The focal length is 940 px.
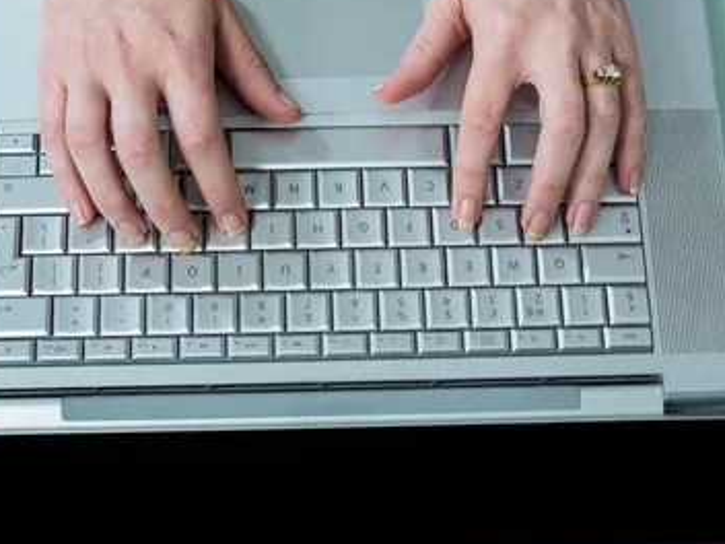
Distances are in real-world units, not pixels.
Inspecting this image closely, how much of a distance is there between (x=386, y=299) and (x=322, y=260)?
1.6 inches

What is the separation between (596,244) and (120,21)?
0.30 metres

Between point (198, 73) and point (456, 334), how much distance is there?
20 cm

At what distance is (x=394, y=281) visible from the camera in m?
0.52

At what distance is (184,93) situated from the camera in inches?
20.6

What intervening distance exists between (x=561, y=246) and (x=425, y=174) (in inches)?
3.4

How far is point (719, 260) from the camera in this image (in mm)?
527

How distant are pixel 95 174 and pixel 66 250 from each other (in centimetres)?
5

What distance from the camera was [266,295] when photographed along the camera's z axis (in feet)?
1.69

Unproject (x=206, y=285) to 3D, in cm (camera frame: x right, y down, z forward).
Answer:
(-8, 1, 52)

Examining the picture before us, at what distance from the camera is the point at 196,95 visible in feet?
1.71

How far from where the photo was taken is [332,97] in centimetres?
55

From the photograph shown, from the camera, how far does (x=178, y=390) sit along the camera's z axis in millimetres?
517

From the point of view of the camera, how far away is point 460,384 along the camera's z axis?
1.70 feet

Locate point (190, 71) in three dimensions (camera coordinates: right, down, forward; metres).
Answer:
(-0.09, -0.11, 0.53)

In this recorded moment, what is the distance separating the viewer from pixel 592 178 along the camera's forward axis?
526mm

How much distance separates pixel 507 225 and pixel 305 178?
116 mm

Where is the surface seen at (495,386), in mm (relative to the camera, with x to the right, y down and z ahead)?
(73, 63, 517)
